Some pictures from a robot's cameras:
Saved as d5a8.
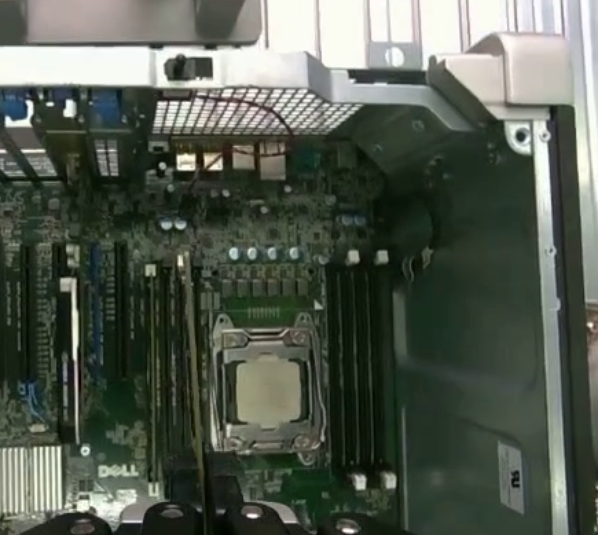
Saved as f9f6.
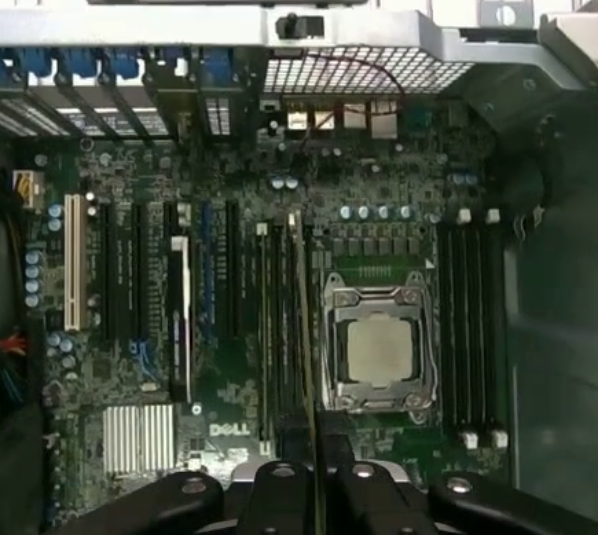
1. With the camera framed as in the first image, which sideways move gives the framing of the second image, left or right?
left
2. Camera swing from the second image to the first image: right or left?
right
